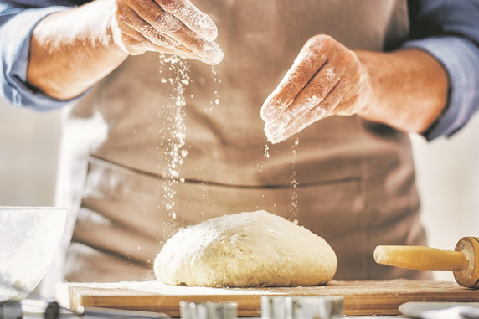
Operator: Which lies at a shorter distance from the camera: pixel (349, 253) or the wooden cutting board at (251, 296)?
Robot: The wooden cutting board at (251, 296).
Operator: Can you tell me whether the ball of dough at (246, 253) or pixel (451, 95) is closer to the camera?
Robot: The ball of dough at (246, 253).
Operator: What is the distance between the wooden cutting board at (251, 296) and pixel (162, 65), measured point to point? Roughly is fine.
Robot: 0.4 m.
Operator: Depth estimate for pixel (162, 65), please. Roughly is fine.
Robot: 1.3 m.
Operator: Please tell me the depth of pixel (311, 170) as seen from the camera. Roughly is fine.
Robot: 1.4 m.
Operator: distance from the ball of dough at (246, 253) to pixel (311, 170)? Roughly is fine.
Robot: 0.2 m.
